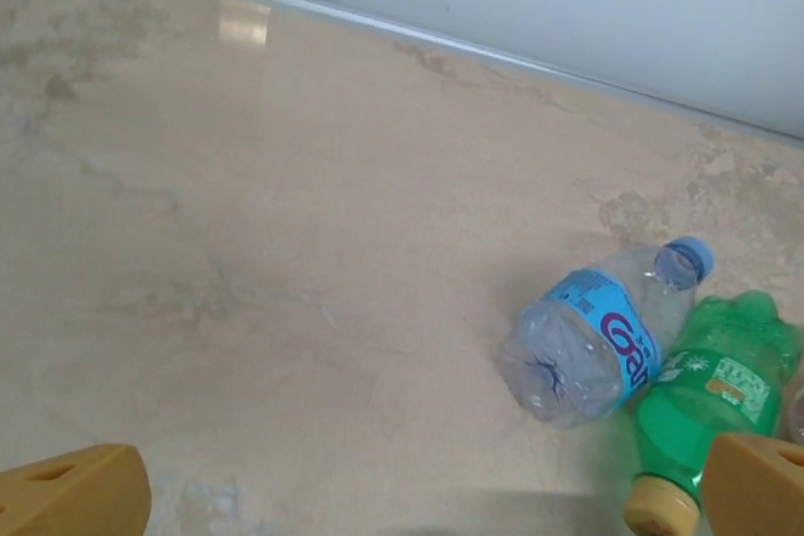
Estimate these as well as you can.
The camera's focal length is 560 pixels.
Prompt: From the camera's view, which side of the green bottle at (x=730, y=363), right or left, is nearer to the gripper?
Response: Left.

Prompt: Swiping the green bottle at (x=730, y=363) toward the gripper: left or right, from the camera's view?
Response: Left.

